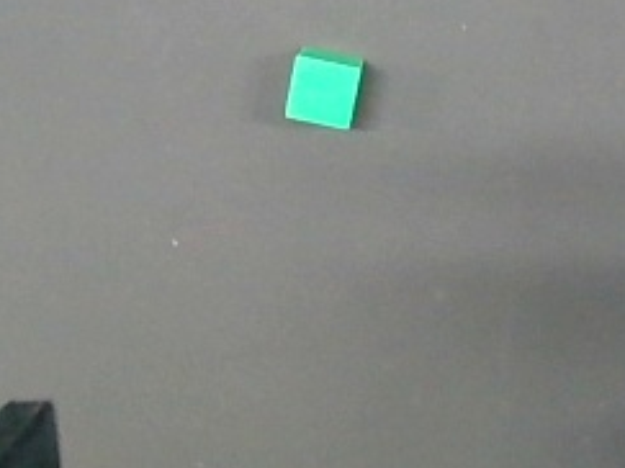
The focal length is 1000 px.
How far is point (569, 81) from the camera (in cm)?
57.8
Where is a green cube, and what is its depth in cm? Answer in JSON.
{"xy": [325, 78], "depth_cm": 55.8}
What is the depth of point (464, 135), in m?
0.583
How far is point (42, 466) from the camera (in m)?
0.144
